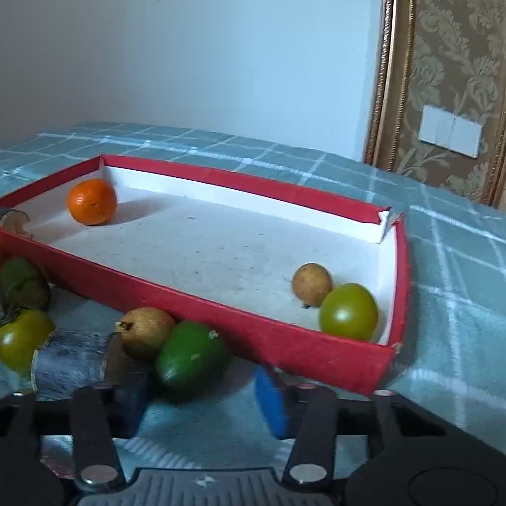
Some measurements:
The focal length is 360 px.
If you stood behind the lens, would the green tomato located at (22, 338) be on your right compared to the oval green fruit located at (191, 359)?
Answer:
no
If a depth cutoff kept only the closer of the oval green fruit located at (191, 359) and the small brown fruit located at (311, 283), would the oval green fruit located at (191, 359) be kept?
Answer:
yes
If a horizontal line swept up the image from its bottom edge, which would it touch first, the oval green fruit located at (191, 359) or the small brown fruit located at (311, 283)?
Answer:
the oval green fruit
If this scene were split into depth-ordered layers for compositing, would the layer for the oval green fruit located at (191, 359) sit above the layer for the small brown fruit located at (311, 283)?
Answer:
yes
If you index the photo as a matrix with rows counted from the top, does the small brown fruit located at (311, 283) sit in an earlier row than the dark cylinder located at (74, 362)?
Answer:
yes
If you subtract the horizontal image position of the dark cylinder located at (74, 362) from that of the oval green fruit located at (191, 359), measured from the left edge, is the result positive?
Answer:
yes
